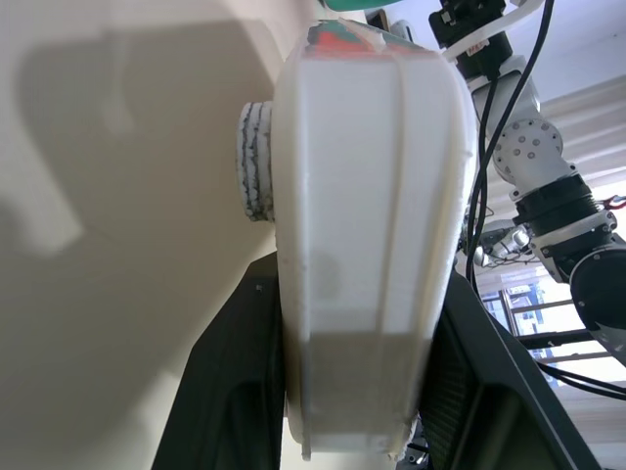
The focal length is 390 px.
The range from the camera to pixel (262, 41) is 7.6 inches.
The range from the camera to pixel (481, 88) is 13.3 inches.
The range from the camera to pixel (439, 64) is 2.3 inches.
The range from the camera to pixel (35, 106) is 3.3 inches.
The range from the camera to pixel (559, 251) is 13.3 inches.
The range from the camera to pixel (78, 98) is 3.7 inches.
